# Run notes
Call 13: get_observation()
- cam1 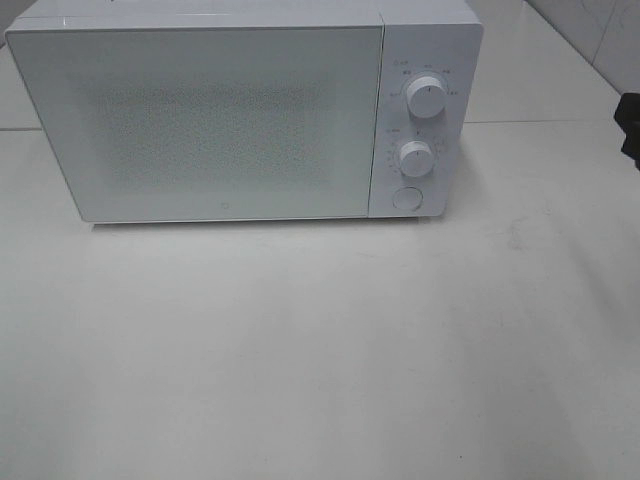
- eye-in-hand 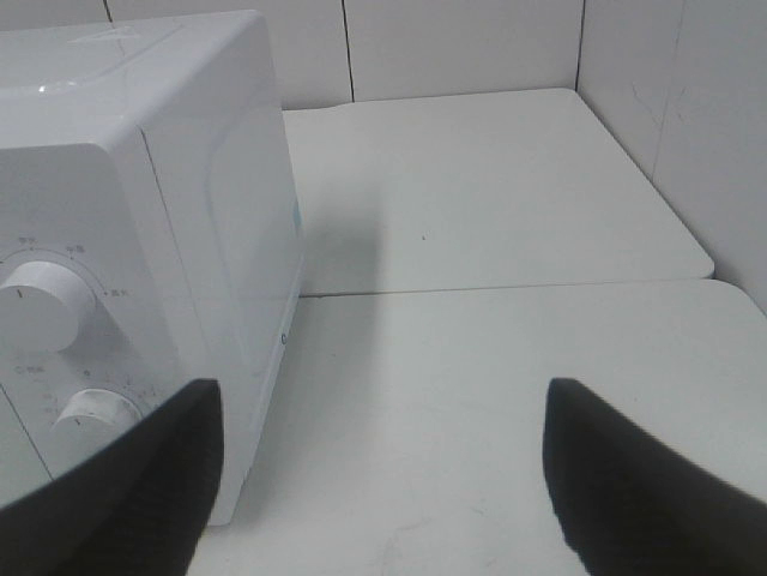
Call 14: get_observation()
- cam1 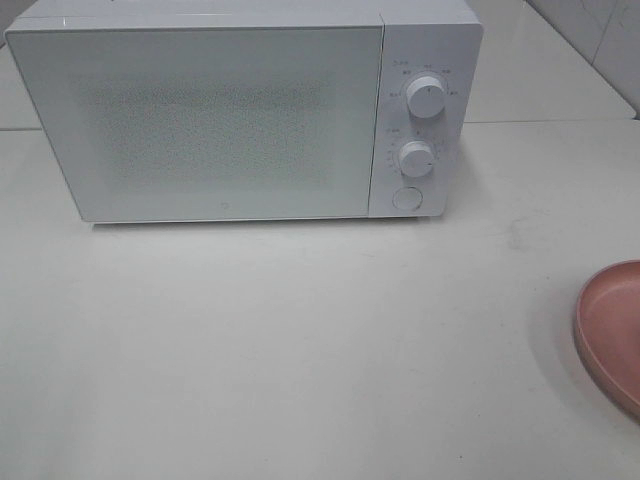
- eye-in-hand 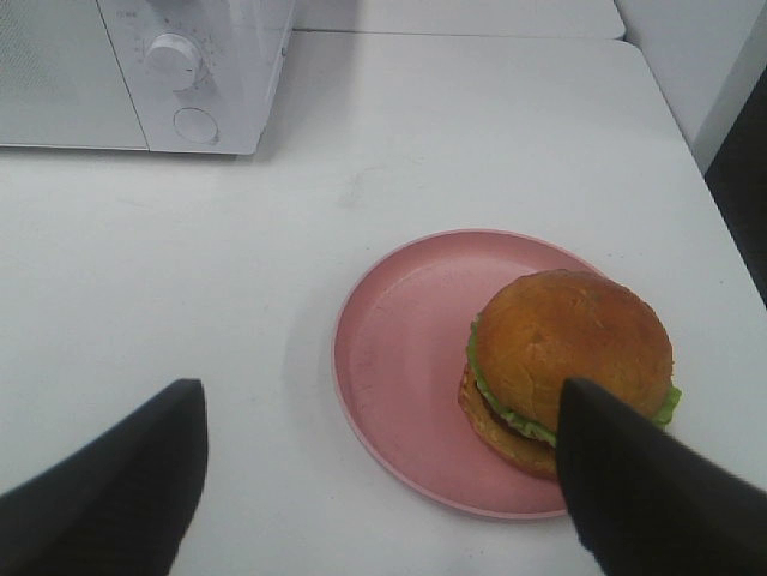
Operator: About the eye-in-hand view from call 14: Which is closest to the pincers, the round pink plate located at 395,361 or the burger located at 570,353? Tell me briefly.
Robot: Nearer: the burger
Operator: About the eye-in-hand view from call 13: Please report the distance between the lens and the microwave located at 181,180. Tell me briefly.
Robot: Roughly 11.4 inches.
